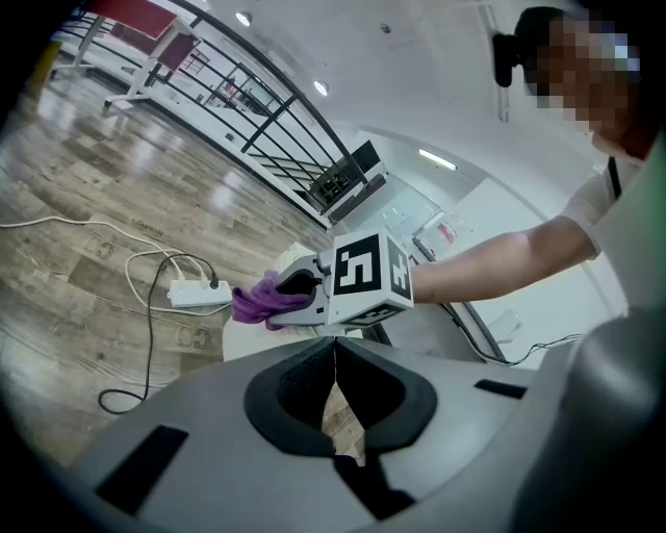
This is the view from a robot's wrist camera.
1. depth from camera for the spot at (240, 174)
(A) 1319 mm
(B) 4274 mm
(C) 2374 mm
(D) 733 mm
(A)
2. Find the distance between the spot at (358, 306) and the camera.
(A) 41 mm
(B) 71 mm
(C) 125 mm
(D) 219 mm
(C)
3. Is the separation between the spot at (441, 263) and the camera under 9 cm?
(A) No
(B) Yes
(A)
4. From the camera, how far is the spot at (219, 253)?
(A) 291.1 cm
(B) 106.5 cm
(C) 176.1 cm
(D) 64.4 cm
(D)
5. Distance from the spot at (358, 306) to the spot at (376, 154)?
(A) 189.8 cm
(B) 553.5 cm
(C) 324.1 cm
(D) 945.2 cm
(B)
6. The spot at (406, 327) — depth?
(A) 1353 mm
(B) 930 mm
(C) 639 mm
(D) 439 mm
(A)
